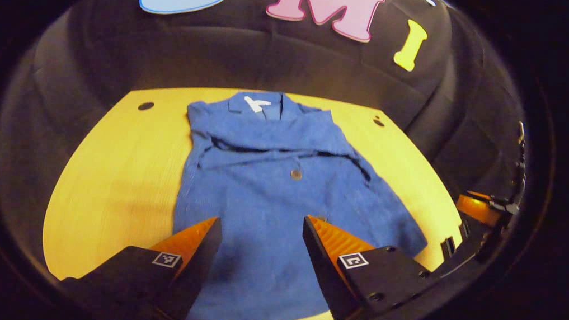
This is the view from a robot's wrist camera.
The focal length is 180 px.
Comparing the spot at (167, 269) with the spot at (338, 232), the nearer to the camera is the spot at (167, 269).
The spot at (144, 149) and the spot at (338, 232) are 392mm apart.
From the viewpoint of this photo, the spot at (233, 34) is 369mm away.
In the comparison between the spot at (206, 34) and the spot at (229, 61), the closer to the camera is the spot at (206, 34).
